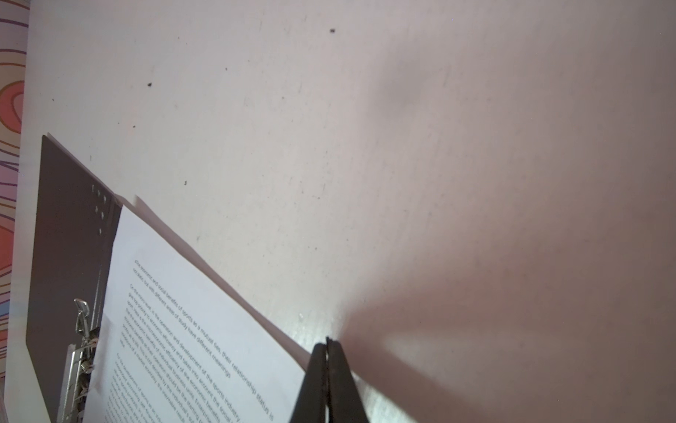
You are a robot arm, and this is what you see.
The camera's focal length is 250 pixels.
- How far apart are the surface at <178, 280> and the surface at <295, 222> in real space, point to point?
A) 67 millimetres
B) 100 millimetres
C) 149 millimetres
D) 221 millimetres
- B)
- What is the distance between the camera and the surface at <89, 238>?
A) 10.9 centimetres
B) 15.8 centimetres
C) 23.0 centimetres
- C)
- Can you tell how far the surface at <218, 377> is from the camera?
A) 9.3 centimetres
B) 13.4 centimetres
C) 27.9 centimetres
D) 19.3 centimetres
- B)
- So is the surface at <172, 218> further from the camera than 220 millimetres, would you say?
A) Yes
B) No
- B)
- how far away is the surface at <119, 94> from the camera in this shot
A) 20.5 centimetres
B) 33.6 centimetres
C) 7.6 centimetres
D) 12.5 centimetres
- A)
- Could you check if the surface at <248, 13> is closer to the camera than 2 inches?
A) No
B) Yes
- A)
